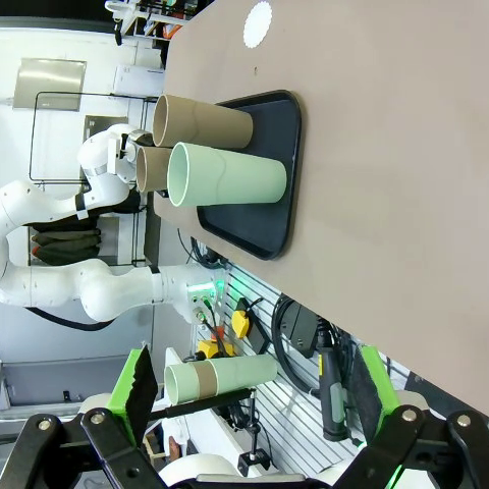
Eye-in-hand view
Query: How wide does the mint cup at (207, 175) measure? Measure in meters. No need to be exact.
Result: About 0.07 meters, judging by the image.
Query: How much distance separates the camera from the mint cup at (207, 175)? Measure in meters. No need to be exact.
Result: Approximately 0.46 meters.
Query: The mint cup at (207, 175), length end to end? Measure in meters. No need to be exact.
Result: Maybe 0.17 meters.
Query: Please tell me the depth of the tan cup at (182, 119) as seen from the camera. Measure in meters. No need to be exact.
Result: It's roughly 0.54 meters from the lens.
